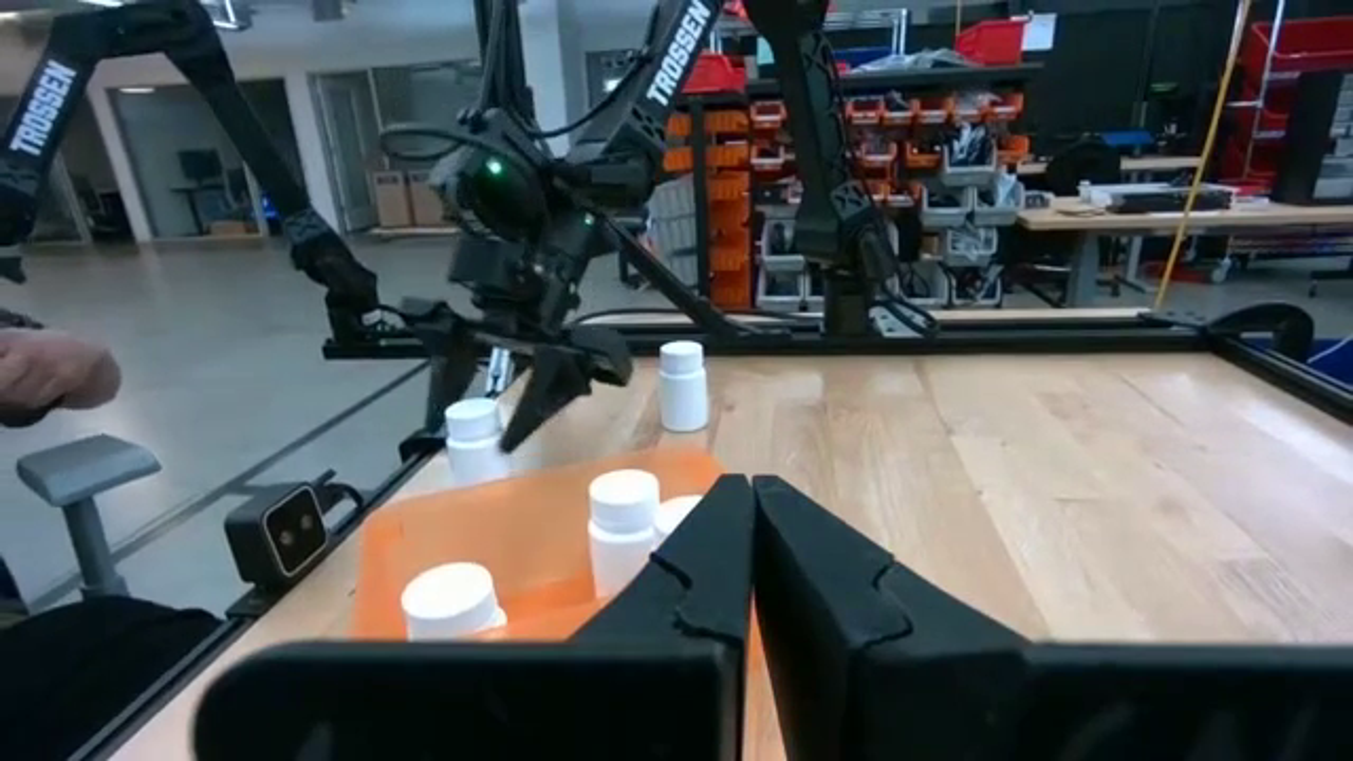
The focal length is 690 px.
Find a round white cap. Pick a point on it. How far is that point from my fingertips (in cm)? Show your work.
Where the fingertips would meet: at (746, 500), depth ≈ 10.9 cm
Round white cap: at (622, 493), depth ≈ 35.0 cm
Ahead = object depth − fingertip depth = 35.0 − 10.9 = 24.1 cm
Right of the fingertips ≈ -4.0 cm
Down from the fingertips ≈ 3.8 cm
Distance = √(ahead² + right² + down²) = √(24.1² + (-4.0)² + 3.8²) = 24.7 cm
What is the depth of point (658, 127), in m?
0.55
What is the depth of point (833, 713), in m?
0.06
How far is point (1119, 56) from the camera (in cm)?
327.2
